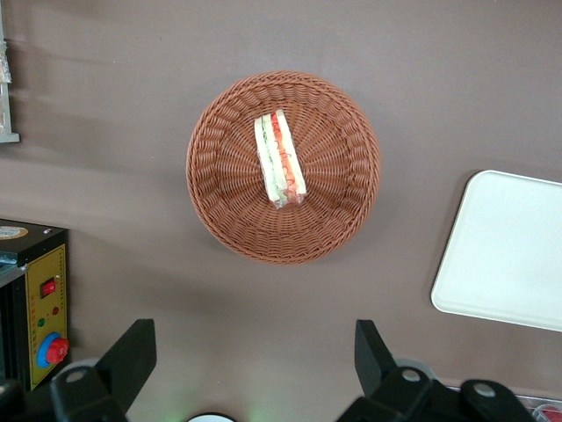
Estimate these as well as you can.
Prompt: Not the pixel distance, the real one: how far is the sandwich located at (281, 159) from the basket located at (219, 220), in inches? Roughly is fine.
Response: 6 inches

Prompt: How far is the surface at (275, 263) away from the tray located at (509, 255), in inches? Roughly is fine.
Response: 16 inches

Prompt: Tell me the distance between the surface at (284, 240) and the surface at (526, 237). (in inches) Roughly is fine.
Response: 17 inches

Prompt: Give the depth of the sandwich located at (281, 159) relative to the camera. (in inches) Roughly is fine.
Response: 18 inches

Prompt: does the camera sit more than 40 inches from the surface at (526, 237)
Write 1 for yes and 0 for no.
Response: 0

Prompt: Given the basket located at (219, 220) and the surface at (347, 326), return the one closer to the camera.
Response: the basket located at (219, 220)

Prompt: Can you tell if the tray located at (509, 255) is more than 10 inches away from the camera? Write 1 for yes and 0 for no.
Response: 1

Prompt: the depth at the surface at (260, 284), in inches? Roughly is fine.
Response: 25 inches

